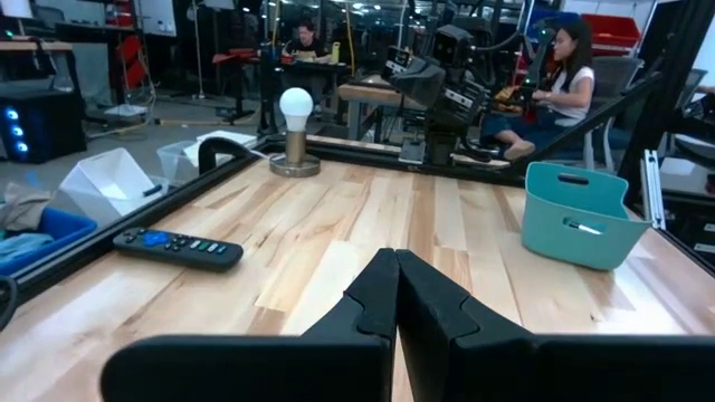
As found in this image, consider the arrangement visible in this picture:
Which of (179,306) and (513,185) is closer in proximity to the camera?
(179,306)

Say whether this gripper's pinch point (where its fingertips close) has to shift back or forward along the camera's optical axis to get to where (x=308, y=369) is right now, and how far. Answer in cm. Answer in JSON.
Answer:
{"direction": "back", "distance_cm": 7.4}

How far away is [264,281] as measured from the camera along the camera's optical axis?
39.3 cm

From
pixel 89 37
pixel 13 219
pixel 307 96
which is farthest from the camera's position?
pixel 89 37

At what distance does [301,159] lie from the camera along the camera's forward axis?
0.713m

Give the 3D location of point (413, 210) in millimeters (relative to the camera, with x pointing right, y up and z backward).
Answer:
(87, -9, -597)

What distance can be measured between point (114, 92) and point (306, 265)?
4.677m

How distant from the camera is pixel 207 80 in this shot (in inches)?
183.41

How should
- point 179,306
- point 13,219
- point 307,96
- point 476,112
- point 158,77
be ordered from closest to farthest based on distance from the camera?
point 179,306 < point 476,112 < point 307,96 < point 13,219 < point 158,77

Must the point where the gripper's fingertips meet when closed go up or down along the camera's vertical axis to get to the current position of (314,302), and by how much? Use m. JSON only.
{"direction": "down", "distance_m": 0.081}

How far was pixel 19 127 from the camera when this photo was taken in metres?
2.749

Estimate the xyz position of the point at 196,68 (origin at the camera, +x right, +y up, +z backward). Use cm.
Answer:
(-213.7, 176.3, -465.1)

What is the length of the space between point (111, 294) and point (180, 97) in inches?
204.41

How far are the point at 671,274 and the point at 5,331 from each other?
74.2 cm

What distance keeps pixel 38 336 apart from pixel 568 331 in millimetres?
484

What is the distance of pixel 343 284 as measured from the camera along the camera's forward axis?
1.317 ft

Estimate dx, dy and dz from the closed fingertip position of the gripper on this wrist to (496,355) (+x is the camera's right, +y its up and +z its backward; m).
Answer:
(0.006, 0.001, 0.066)

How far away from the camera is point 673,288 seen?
45.3 centimetres

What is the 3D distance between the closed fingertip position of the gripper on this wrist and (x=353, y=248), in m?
0.366

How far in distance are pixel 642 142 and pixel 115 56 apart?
4806mm

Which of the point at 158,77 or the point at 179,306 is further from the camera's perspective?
the point at 158,77

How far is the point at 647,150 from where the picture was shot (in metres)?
0.668

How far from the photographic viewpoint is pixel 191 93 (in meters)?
4.782

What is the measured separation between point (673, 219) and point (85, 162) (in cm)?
248.8

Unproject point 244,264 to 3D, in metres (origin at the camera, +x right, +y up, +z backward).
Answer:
(-0.136, -0.069, -0.419)

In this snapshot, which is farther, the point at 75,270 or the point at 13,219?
the point at 13,219

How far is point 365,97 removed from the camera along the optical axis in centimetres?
205.2
